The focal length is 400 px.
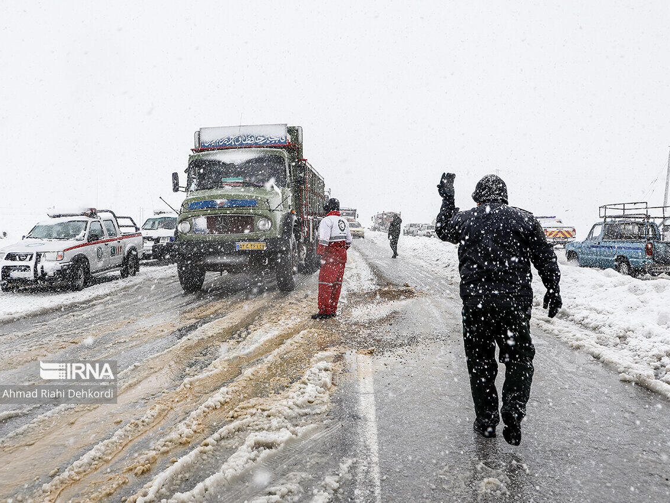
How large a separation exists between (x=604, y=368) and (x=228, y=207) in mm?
6865

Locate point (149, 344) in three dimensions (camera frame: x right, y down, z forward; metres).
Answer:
(-2.33, 1.17, 5.05)

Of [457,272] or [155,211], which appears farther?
[155,211]

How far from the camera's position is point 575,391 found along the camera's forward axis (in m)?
3.68

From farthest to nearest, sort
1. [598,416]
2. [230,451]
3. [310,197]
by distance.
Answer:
[310,197]
[598,416]
[230,451]

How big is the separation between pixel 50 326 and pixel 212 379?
375cm

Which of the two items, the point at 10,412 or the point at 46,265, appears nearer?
the point at 10,412

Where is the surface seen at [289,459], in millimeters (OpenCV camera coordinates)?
(-298, 1348, 2587)

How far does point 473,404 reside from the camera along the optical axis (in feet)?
11.3

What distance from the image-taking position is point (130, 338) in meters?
5.37

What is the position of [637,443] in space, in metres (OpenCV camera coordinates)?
(2.19, 1.39, 2.81)

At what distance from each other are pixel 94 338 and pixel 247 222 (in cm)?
365

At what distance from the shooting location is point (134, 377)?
13.1 ft

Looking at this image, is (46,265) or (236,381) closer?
(236,381)

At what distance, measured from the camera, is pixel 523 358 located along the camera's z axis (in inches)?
109

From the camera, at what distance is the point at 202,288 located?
31.4ft

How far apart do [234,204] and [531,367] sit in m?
6.69

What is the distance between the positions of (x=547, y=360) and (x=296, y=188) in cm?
703

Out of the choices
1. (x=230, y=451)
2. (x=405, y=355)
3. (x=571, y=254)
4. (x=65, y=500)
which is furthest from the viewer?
(x=571, y=254)

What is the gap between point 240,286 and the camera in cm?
982

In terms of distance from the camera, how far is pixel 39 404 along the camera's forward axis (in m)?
3.46

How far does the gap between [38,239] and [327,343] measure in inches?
327

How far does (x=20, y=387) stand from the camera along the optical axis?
3.83 m
